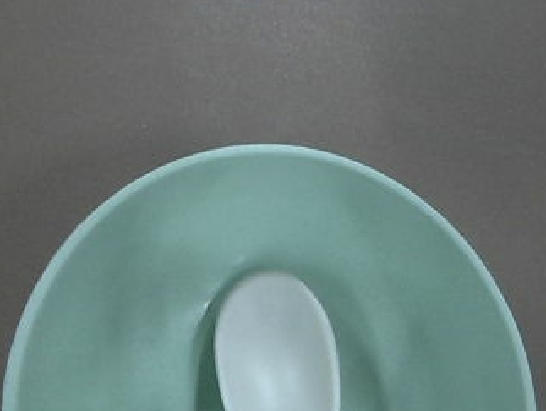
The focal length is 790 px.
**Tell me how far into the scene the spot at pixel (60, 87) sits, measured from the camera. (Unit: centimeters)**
28.7 centimeters

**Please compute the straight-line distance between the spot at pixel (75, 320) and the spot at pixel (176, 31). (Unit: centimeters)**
12.8 centimeters

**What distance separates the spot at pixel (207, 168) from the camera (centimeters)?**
23.5 centimeters

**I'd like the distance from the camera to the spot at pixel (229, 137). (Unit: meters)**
0.290 meters

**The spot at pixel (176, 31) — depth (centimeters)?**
30.2 centimeters

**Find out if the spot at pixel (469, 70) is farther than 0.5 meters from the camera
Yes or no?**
No

